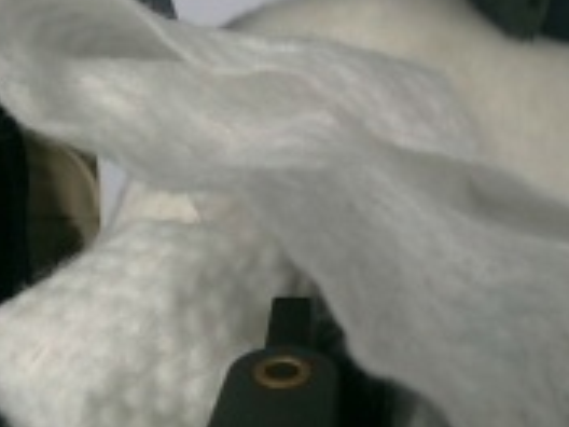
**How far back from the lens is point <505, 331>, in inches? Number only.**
2.9

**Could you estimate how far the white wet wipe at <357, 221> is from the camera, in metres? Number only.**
0.079

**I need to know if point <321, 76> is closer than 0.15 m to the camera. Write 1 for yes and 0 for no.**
1

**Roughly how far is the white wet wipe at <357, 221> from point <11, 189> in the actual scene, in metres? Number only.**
0.306

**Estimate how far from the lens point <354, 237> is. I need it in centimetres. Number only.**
7.8

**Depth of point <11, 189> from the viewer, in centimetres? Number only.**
35.0

